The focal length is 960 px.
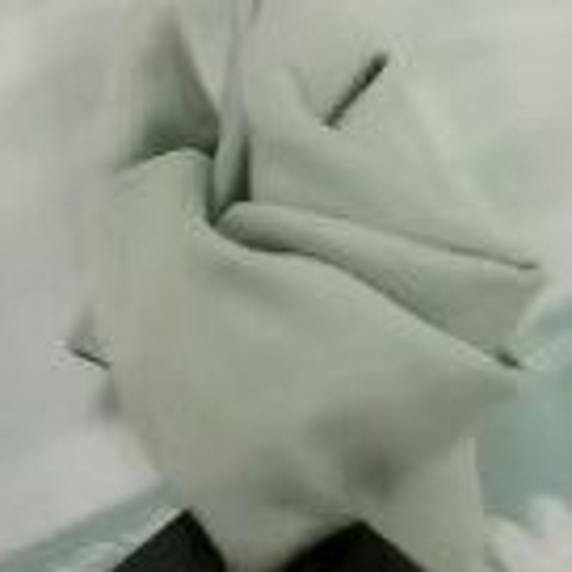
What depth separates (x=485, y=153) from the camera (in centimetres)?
40.2

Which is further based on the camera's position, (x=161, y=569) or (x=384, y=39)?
(x=384, y=39)

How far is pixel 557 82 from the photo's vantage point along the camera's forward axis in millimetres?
398

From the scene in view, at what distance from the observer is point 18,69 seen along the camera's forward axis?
506 mm

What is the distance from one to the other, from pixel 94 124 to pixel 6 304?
0.099 m

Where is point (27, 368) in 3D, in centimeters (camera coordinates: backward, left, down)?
(-45.7, 12.4, 3.9)

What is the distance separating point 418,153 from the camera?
0.411 meters

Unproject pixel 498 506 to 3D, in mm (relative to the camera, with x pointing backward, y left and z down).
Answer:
(-366, -80, 84)

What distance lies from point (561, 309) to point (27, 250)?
0.837 ft

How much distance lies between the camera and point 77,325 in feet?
1.484

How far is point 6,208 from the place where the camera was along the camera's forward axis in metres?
0.485

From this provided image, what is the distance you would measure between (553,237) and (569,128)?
4.5 cm

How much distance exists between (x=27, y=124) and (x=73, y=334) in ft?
0.389

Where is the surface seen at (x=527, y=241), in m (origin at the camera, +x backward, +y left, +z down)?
(-0.386, -0.096, -0.017)

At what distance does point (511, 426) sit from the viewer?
371mm

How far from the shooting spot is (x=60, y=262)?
465mm

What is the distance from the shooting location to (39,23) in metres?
0.510

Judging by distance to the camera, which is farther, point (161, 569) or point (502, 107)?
point (502, 107)

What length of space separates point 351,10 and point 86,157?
0.145 metres

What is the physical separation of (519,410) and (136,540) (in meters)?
0.172
